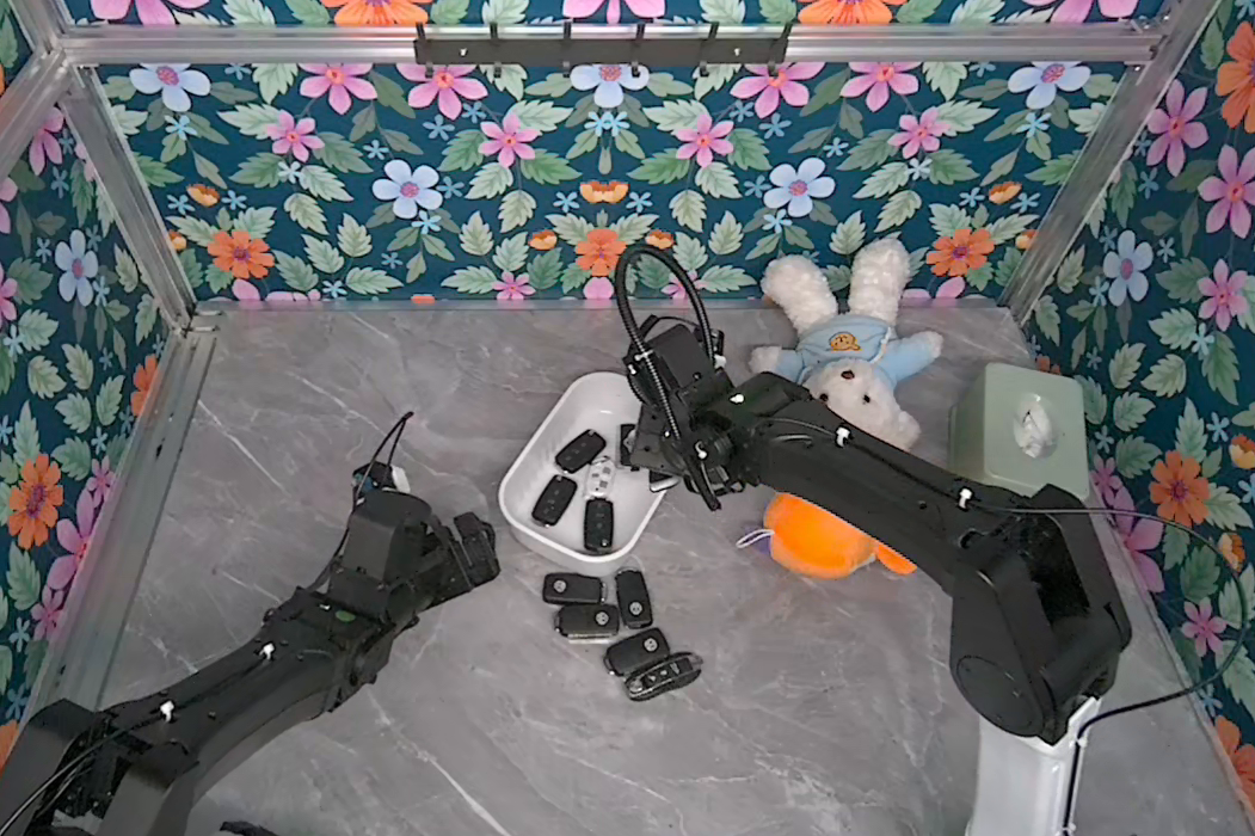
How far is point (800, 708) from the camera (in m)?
0.878
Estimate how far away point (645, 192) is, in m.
1.125
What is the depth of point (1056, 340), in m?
1.185
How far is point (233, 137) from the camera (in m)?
1.053
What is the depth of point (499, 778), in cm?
83.8
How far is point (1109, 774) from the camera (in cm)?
83.3
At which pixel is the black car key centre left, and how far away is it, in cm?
(564, 586), 94.0 cm
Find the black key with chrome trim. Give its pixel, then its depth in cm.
(671, 671), 88.3 cm
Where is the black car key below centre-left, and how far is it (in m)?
(576, 618), 0.924 m
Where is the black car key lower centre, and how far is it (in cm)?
(647, 647), 90.4 cm
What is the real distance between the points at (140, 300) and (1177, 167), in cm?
126.7
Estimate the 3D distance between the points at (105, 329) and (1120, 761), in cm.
121.3
